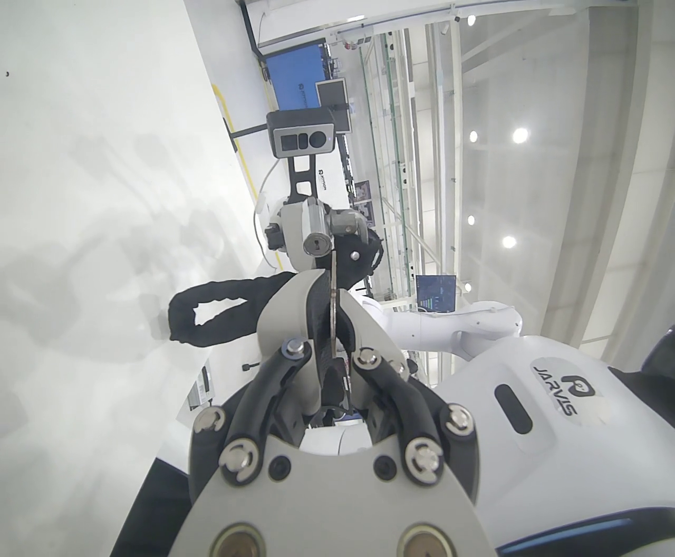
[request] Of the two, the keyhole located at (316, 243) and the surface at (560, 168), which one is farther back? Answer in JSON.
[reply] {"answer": "surface at (560, 168)"}
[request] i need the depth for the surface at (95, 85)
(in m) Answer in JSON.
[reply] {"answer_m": 0.24}
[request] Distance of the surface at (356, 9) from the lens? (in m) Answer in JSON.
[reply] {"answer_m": 2.75}
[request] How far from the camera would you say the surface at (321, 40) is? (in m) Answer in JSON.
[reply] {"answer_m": 3.03}
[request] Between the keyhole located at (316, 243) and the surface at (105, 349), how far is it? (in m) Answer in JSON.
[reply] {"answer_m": 0.21}
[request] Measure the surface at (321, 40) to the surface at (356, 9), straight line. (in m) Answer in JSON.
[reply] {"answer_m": 0.52}
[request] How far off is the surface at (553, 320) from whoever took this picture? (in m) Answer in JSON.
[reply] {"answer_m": 3.74}
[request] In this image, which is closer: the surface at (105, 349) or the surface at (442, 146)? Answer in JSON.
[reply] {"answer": "surface at (105, 349)"}
